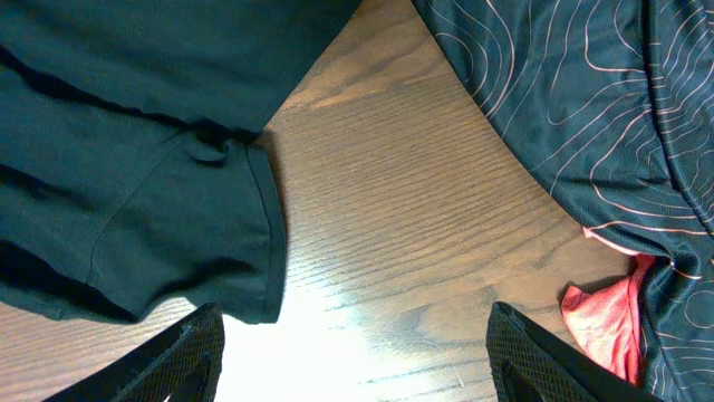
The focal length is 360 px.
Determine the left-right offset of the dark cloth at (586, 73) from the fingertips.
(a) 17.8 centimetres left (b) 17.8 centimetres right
b
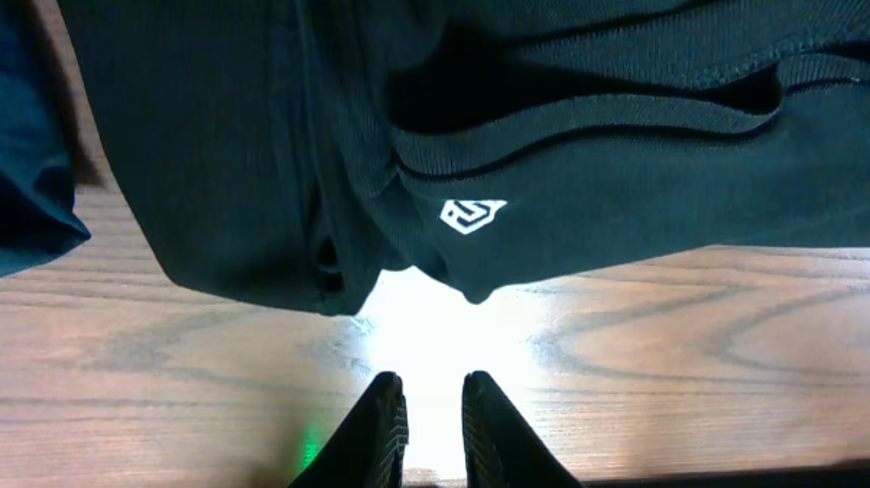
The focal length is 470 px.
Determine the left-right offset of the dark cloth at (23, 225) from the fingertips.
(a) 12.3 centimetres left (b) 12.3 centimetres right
a
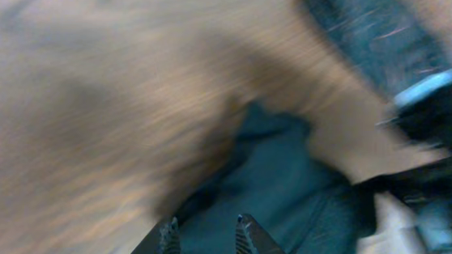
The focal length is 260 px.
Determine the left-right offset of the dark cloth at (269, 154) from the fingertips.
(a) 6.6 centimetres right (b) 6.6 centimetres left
a
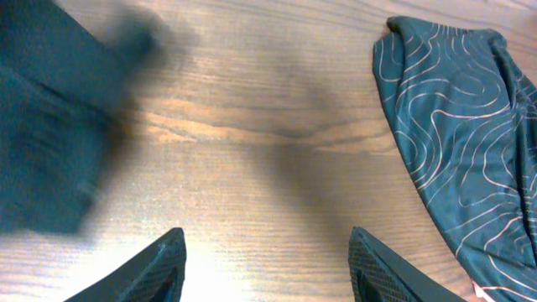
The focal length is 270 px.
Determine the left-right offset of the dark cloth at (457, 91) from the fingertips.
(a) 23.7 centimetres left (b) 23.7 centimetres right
b
